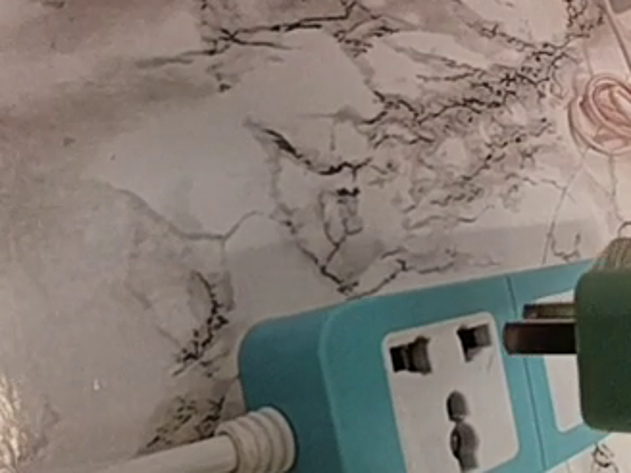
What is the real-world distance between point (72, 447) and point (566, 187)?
186 millimetres

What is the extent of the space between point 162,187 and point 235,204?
0.018 metres

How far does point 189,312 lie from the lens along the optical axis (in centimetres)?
13.4

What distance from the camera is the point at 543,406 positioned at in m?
0.143

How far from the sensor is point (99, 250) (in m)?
0.126

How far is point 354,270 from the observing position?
161mm

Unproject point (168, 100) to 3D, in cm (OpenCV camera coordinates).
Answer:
(-3.3, -3.1, 14.3)

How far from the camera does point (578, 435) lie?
0.489 feet

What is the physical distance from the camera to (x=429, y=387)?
0.124 m

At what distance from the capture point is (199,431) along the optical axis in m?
0.128

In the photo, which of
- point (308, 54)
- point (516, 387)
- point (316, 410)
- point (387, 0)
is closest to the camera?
point (316, 410)

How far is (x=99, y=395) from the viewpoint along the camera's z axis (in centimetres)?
11.9

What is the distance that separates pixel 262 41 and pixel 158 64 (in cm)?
3.1

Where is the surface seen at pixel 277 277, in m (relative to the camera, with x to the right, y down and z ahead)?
(-0.009, 0.009, 0.148)

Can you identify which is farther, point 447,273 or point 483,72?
point 483,72

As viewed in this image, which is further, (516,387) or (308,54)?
(308,54)

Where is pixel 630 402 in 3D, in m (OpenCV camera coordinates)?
(0.047, 0.024, 0.087)

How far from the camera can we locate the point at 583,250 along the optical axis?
22.2cm

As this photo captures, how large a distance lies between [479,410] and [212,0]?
0.116 meters

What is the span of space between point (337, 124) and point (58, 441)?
103mm

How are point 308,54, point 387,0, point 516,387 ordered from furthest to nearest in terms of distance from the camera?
point 387,0 > point 308,54 > point 516,387

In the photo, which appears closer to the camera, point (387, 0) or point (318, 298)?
point (318, 298)
